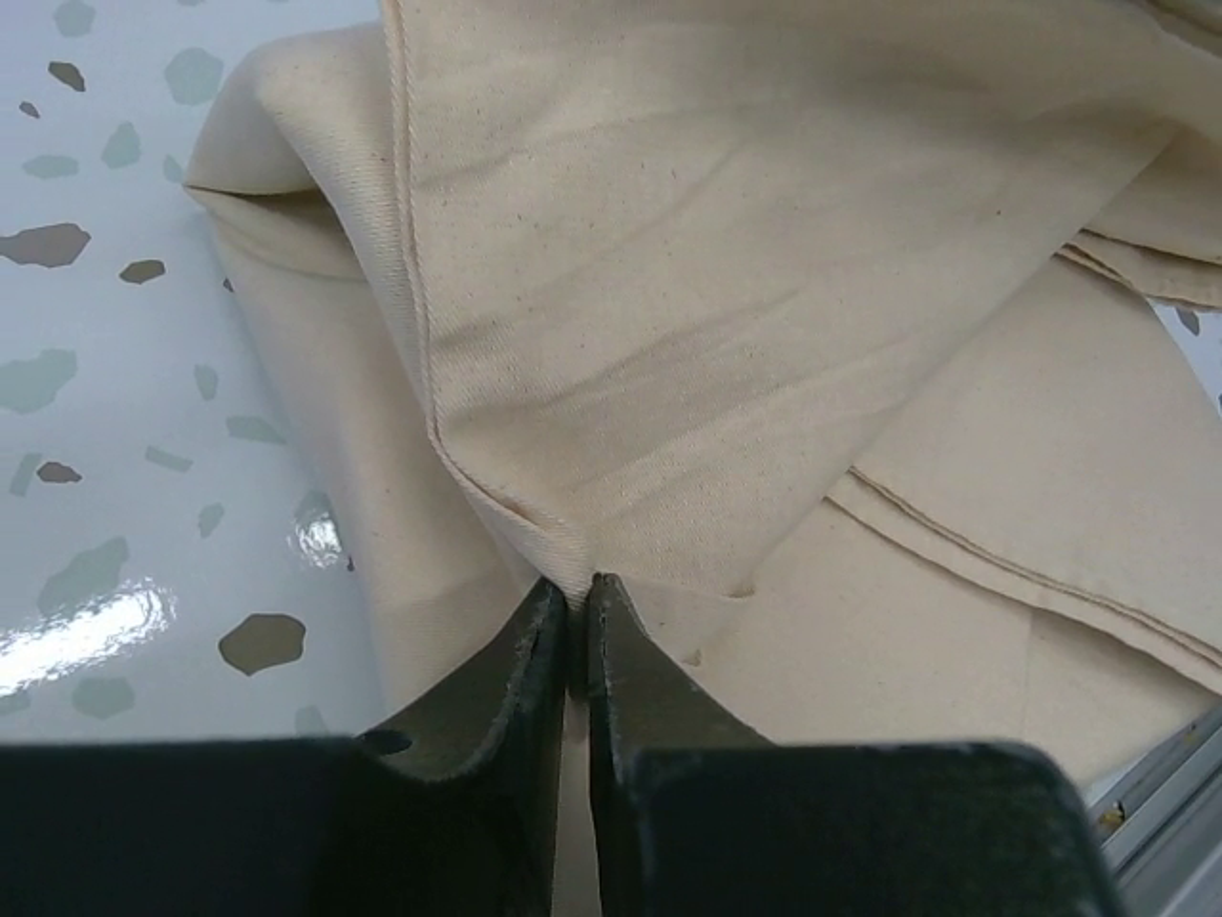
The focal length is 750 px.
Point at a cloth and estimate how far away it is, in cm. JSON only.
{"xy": [596, 276], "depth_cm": 14.2}
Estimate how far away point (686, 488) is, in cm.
15.2
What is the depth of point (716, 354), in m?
0.15
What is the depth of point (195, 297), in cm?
19.4
